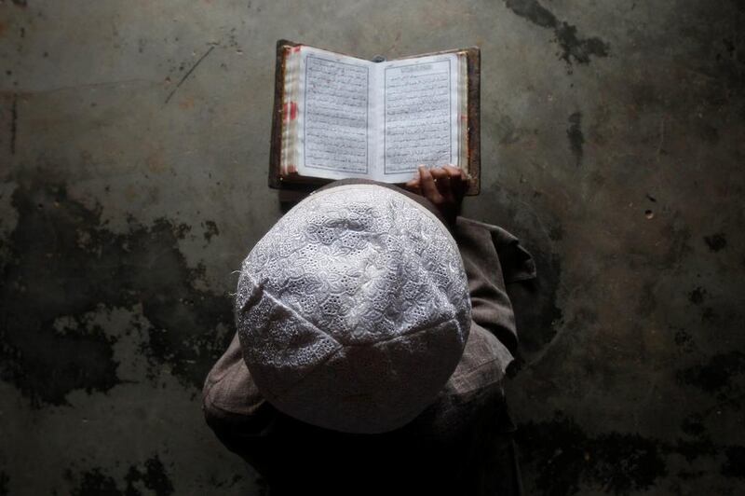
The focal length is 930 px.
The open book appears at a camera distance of 1.14 meters.
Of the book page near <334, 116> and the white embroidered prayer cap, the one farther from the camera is the book page.
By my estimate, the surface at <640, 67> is 1.33 meters from the camera.
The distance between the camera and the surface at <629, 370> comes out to 1.29 meters.
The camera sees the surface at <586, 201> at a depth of 1.32 meters.
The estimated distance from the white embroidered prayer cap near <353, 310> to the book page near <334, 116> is 0.43 meters.
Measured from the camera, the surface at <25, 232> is 1.32 meters away.
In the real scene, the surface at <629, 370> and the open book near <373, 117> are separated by 0.51 meters, point to point.
